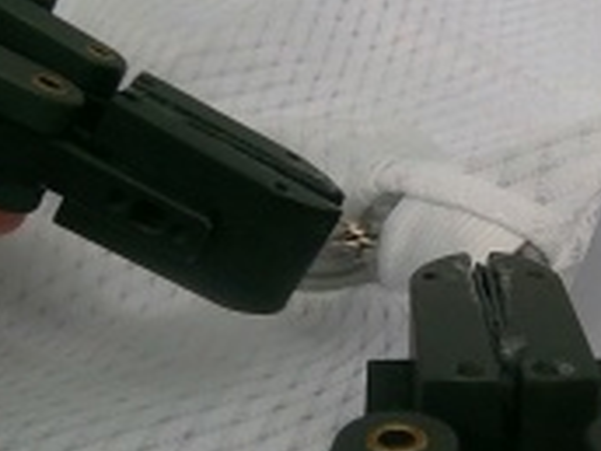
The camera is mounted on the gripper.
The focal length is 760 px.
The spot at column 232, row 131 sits 5 inches from the camera.
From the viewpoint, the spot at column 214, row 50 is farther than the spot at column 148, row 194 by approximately 5 inches.
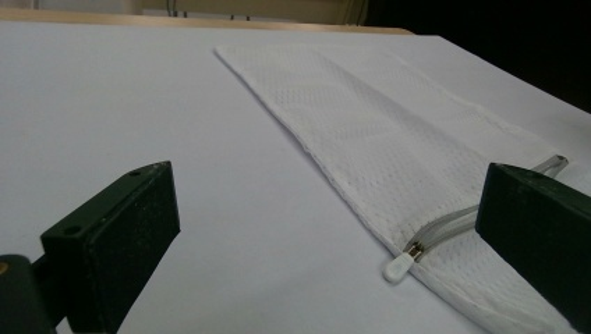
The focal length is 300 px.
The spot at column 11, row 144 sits 8 inches from the camera.
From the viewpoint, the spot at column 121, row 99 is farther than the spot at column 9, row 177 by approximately 3 inches.
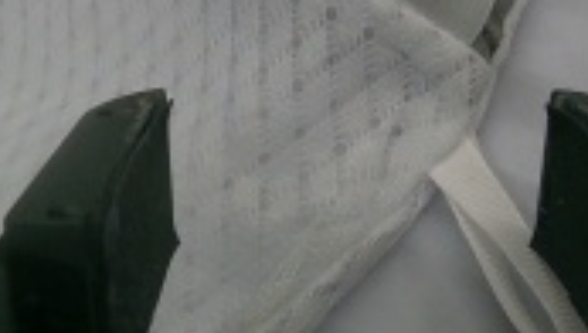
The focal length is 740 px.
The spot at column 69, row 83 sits 6 inches from the camera.
